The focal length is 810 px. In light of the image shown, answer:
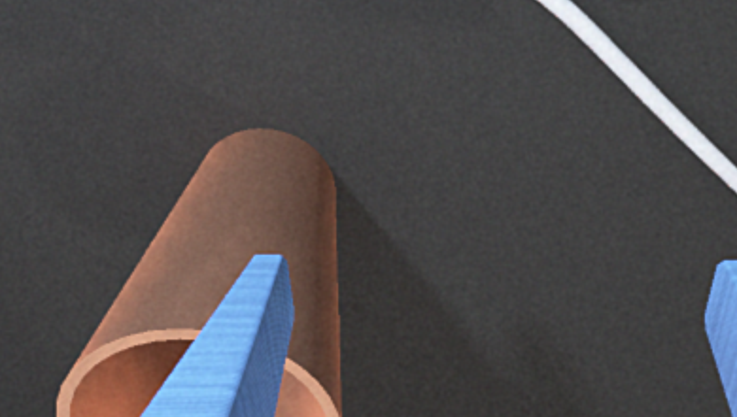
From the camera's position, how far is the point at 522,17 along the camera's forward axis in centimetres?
24.5

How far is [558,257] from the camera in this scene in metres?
0.297

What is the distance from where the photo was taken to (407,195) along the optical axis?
28.5 centimetres

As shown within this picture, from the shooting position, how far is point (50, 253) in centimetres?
30.6

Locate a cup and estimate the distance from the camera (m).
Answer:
(186,285), 0.193 m

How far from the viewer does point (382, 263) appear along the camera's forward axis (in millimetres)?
302
